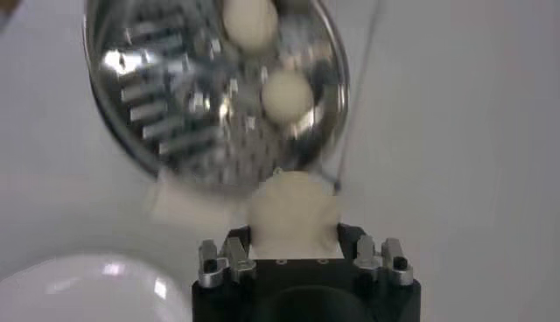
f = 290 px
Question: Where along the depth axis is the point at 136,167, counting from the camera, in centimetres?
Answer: 44.5

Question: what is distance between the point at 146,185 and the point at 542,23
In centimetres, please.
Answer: 94.2

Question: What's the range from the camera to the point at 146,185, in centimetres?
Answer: 44.9

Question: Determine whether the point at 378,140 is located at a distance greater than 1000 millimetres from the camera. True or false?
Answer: False

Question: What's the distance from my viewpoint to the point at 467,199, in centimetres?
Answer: 59.8

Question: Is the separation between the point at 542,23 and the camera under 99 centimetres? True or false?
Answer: True

